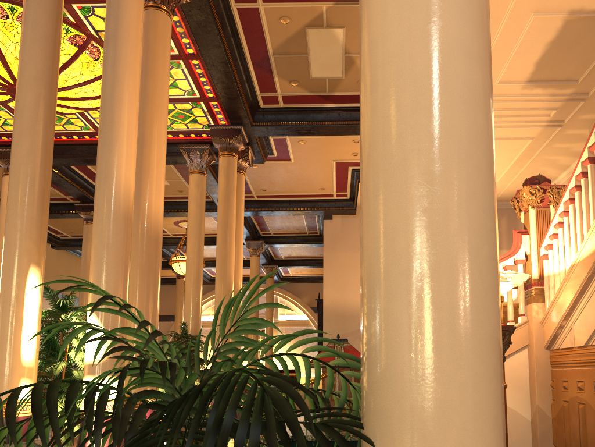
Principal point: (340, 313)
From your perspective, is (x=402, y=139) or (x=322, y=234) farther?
(x=322, y=234)

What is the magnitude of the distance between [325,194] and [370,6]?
13.2m

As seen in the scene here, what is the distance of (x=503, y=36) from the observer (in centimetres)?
789

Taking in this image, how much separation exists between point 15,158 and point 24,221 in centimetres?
63

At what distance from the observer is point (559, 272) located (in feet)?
16.7

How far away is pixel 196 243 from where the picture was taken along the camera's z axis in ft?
34.2

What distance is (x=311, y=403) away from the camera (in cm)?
162

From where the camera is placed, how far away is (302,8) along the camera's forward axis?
708cm

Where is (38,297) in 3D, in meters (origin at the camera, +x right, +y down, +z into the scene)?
(-2.82, -0.16, 4.76)

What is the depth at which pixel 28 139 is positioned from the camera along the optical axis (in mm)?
4789

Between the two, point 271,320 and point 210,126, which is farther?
point 271,320

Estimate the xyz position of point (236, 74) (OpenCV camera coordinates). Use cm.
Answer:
(-168, -387, 819)

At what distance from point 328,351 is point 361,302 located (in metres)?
0.16

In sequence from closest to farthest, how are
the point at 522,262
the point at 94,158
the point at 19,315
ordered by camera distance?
the point at 19,315, the point at 522,262, the point at 94,158

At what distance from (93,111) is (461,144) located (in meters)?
10.5

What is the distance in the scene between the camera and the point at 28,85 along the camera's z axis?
15.9ft

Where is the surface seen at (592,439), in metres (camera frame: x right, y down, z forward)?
(2.26, 1.10, 4.42)

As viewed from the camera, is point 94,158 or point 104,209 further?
point 94,158

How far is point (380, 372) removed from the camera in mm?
1174

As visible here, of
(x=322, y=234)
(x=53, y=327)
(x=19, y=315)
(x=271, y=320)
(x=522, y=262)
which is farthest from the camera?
(x=271, y=320)

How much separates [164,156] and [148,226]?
87 centimetres

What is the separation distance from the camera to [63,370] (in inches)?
210

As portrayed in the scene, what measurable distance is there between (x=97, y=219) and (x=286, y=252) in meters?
16.5
